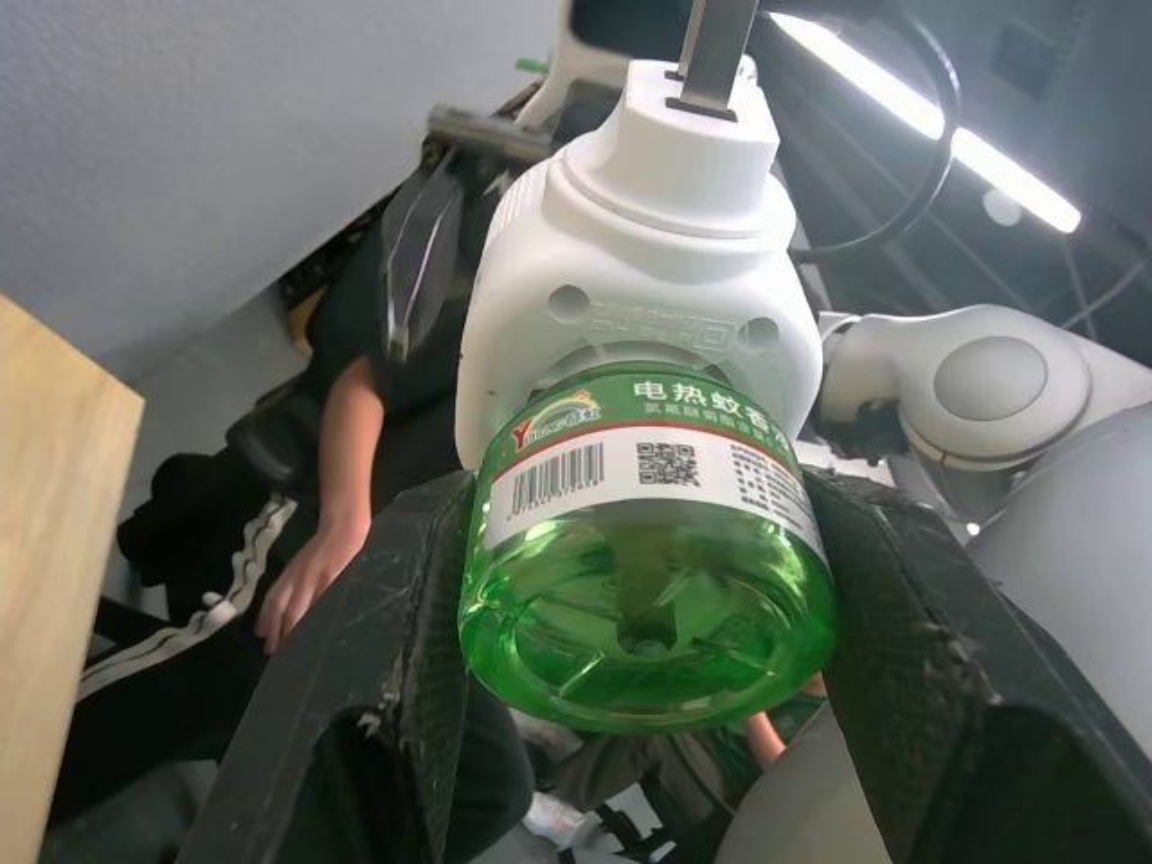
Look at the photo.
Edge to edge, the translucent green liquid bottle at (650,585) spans 3.8 centimetres.
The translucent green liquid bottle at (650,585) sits 7.6 centimetres from the camera.
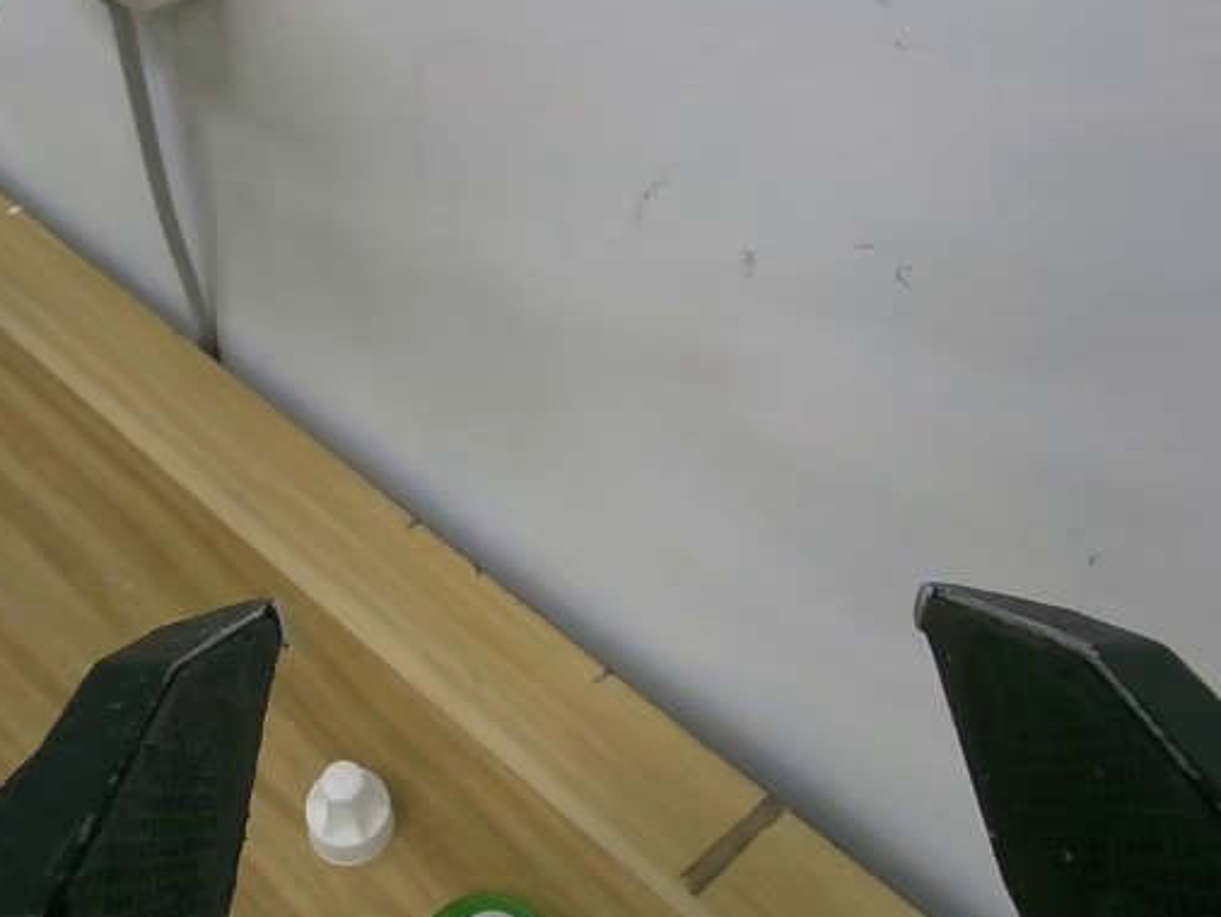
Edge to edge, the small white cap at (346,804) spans 2.5 centimetres.
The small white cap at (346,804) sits 28.1 centimetres from the camera.
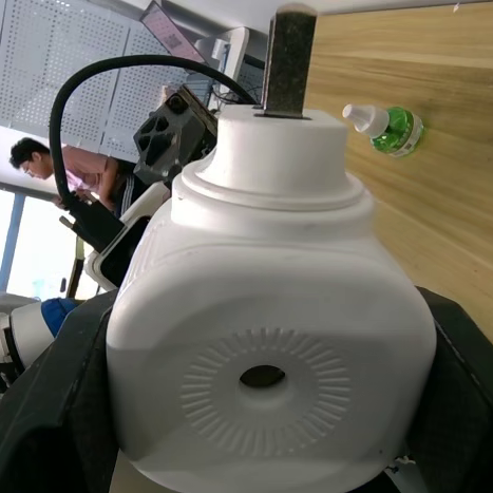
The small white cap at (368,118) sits 37.6 centimetres from the camera.
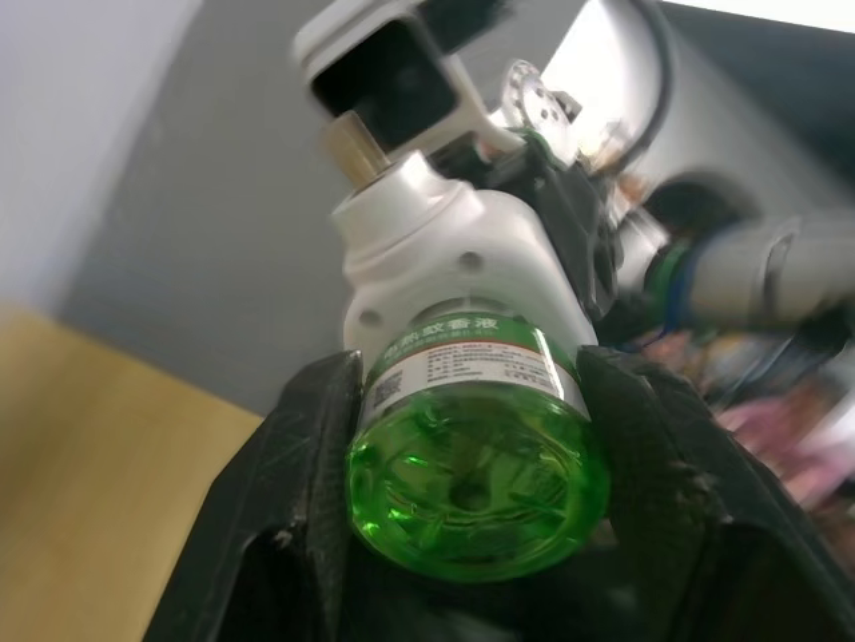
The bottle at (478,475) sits 8.6 centimetres from the camera.
